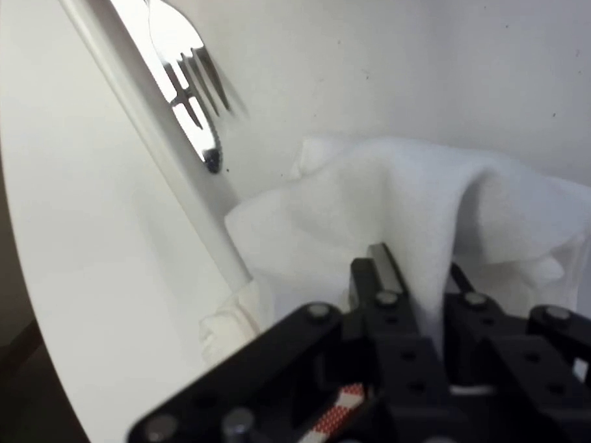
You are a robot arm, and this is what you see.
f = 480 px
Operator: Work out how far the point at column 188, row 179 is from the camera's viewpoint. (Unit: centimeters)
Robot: 26.2 cm
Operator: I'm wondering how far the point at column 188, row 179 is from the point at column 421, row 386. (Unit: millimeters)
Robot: 199 mm
